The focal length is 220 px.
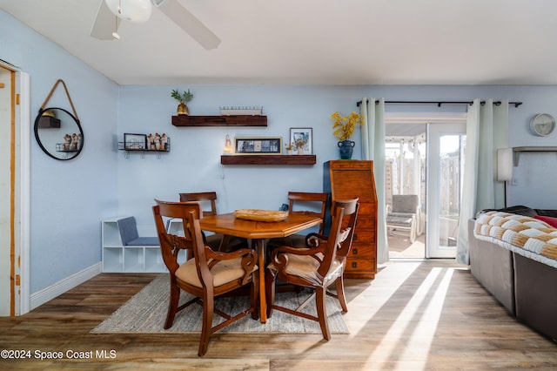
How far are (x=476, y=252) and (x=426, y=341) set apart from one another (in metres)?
1.51

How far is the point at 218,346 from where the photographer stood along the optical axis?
5.07 ft

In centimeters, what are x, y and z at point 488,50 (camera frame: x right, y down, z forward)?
(213, -137, 223)

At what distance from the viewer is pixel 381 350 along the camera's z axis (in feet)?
5.03

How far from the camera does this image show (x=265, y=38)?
2.07 metres

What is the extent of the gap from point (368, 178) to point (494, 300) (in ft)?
5.51

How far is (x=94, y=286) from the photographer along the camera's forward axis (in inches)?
94.9

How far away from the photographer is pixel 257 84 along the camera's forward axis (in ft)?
9.96

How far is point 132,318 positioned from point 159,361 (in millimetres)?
626

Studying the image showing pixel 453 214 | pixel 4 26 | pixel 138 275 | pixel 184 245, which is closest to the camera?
pixel 184 245

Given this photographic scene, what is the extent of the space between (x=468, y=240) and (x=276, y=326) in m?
2.64

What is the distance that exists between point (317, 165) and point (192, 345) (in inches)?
93.0

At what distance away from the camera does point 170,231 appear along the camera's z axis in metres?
2.79

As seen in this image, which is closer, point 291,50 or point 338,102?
point 291,50

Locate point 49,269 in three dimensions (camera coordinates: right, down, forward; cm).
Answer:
(-225, 82, 215)

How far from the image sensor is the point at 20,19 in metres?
1.86

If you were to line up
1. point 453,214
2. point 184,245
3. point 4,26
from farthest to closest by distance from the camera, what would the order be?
point 453,214 > point 4,26 > point 184,245

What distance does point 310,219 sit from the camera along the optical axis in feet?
6.77

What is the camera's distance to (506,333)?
1703mm

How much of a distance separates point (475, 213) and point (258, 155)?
3.02 m

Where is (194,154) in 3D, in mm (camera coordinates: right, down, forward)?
(-1166, -429, 3049)

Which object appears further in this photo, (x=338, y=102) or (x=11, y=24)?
(x=338, y=102)

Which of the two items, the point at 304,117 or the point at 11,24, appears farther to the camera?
the point at 304,117
